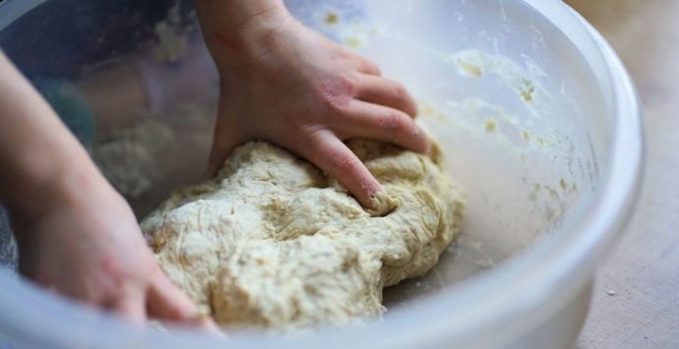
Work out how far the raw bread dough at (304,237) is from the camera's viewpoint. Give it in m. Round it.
The raw bread dough at (304,237) sits about 0.67 meters away.

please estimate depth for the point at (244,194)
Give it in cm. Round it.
About 71 centimeters from the camera.

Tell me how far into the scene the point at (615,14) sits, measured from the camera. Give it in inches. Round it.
The depth is 38 inches.

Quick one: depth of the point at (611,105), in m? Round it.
The camera is 0.65 meters from the point at (611,105).

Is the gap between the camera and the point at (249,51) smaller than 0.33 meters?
Nope

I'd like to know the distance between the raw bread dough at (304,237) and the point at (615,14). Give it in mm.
About 420 millimeters, straight-line.

